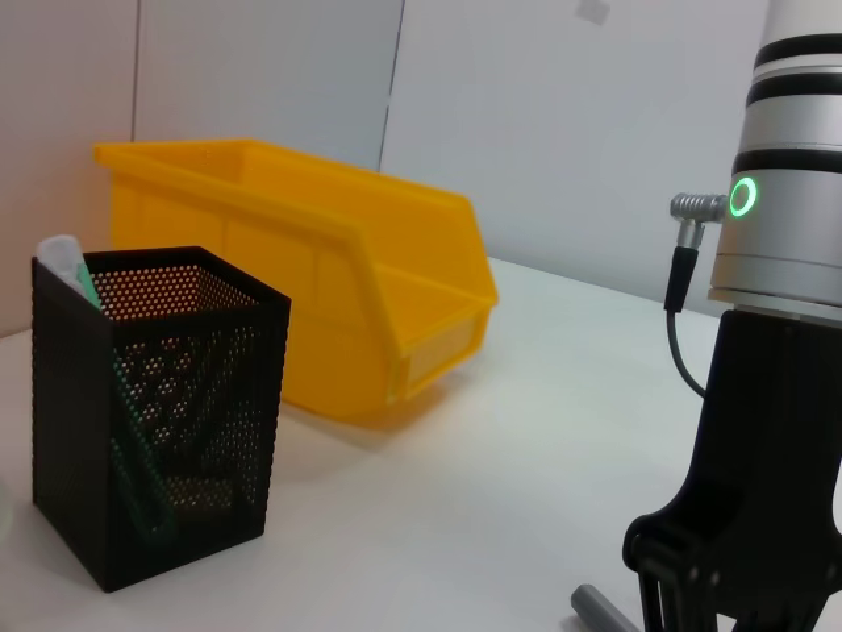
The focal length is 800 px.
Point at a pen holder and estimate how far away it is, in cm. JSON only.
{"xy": [155, 387], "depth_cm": 28.1}
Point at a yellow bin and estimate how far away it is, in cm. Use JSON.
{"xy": [351, 269], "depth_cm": 40.9}
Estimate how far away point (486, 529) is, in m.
0.382
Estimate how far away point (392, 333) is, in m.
0.408
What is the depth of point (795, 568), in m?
0.248
